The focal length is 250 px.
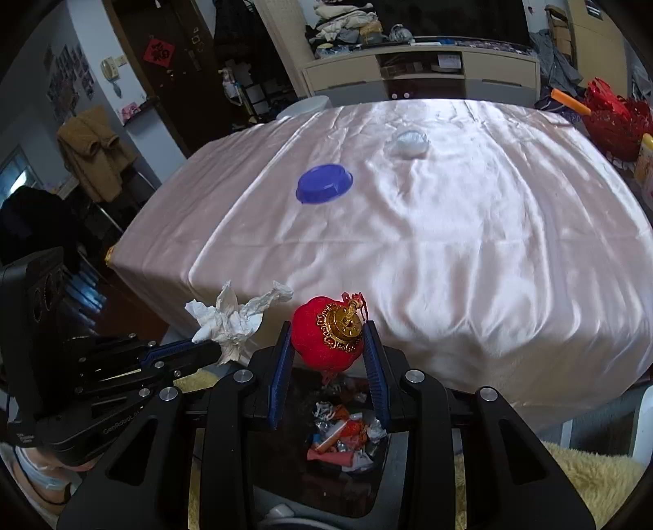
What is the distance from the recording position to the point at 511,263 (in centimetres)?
16.8

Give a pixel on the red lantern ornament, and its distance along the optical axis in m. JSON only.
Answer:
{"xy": [326, 338], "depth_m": 0.103}

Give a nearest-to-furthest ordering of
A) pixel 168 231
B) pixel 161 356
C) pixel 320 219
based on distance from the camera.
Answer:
1. pixel 161 356
2. pixel 320 219
3. pixel 168 231

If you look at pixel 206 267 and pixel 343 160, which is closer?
pixel 206 267

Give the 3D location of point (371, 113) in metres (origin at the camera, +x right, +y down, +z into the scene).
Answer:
(0.096, -0.326, 0.449)

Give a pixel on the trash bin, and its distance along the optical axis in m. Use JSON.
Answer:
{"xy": [338, 468], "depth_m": 0.382}

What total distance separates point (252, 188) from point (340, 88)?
1.405m

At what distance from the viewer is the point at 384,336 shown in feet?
0.623

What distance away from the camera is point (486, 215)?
0.206 meters

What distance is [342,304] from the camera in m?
0.116

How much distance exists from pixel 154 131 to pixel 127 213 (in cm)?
89.3

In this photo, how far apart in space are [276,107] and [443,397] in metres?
2.295

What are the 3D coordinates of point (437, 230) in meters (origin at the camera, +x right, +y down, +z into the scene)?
(0.103, -0.035, 0.214)

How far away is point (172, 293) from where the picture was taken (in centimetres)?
33.4

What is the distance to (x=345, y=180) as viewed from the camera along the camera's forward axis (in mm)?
295

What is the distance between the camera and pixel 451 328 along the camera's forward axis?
0.531 ft

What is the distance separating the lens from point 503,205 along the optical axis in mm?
205

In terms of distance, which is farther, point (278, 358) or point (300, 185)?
point (300, 185)

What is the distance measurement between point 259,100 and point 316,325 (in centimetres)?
235.2
